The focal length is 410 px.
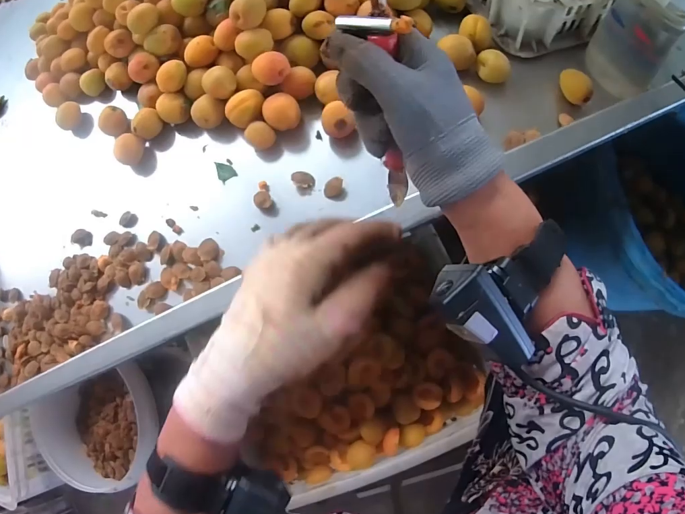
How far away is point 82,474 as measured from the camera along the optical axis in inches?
21.48

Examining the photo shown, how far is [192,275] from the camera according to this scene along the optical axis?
399mm

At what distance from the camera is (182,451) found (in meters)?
0.224

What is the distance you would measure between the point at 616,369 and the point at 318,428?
391mm

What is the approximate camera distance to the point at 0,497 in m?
0.494

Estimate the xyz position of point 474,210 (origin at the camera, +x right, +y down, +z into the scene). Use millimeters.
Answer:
(79, -28, 235)

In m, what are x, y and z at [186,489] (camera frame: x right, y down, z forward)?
(-0.097, 0.153, 0.225)

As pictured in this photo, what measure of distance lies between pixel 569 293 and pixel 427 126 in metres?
0.130

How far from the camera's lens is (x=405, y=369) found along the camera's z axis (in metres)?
0.492

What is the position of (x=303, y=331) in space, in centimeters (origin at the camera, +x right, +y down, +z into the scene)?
(-2.1, 4.1, 22.6)

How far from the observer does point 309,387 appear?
482 millimetres

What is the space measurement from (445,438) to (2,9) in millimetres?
1204

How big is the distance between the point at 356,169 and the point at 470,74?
0.181m

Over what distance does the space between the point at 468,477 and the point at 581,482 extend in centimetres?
16.2

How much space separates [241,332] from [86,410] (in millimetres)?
641

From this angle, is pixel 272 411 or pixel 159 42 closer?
pixel 159 42

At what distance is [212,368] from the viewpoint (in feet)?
0.743

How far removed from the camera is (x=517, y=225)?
0.723ft

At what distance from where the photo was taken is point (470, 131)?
0.692ft
